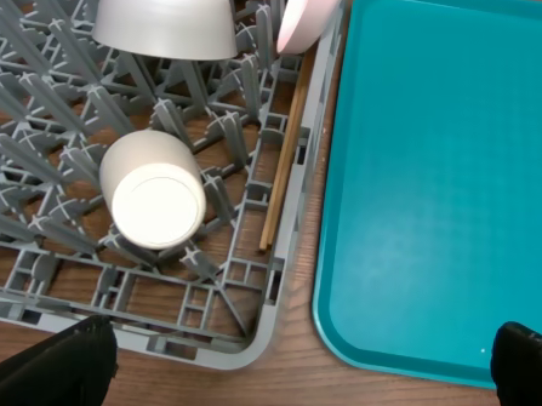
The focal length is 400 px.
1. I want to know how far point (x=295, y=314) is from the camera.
33.2 centimetres
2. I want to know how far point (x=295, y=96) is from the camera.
36.9 centimetres
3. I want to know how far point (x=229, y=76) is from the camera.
37.0 centimetres
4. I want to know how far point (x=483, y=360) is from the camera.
31.4 centimetres
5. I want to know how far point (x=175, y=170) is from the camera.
24.7 centimetres
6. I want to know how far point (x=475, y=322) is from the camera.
32.4 centimetres
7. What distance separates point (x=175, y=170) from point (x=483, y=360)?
28.8 centimetres
